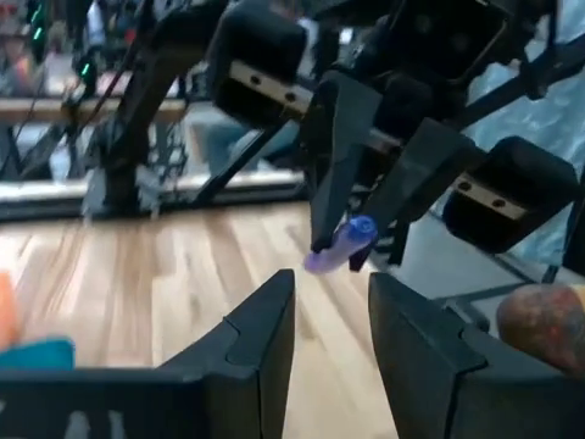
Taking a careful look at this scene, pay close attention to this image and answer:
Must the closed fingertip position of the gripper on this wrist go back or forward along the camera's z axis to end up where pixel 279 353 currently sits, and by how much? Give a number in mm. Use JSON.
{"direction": "back", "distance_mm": 35}

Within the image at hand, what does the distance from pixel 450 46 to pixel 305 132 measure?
0.08 meters

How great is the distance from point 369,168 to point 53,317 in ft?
1.41

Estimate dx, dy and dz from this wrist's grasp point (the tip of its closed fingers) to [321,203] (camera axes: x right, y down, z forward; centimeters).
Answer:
(-0.1, -2.7, 5.9)

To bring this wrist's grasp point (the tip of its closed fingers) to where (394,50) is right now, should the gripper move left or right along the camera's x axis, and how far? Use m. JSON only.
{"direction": "right", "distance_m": 0.038}

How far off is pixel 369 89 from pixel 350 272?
42.7cm

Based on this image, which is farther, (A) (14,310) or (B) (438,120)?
(A) (14,310)

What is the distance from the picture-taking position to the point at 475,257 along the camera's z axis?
8.231ft

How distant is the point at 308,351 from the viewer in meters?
0.43

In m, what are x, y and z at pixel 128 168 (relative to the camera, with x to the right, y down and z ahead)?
(-0.280, -0.086, 0.679)

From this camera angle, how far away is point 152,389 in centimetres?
3.5

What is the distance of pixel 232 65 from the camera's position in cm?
20.0

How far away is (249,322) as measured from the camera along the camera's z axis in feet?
0.24

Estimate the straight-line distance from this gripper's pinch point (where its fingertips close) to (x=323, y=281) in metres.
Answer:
0.46

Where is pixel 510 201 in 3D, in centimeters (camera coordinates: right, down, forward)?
(11.4, -0.9, 20.3)

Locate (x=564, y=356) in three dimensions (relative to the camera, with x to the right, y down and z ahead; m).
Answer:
(0.512, 0.258, 0.720)

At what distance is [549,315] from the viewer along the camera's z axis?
2.485 feet

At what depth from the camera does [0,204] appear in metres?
0.70

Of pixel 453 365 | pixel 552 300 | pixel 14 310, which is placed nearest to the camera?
pixel 453 365

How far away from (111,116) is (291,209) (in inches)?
13.89

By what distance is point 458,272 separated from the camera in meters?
2.32

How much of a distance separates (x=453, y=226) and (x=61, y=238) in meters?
0.61

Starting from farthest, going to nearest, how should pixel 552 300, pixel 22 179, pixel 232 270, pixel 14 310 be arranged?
pixel 22 179
pixel 552 300
pixel 232 270
pixel 14 310

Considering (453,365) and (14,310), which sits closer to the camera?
(453,365)

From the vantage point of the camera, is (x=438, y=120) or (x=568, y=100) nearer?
(x=438, y=120)

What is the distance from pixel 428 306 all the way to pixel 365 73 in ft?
0.49

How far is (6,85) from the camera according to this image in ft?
5.52
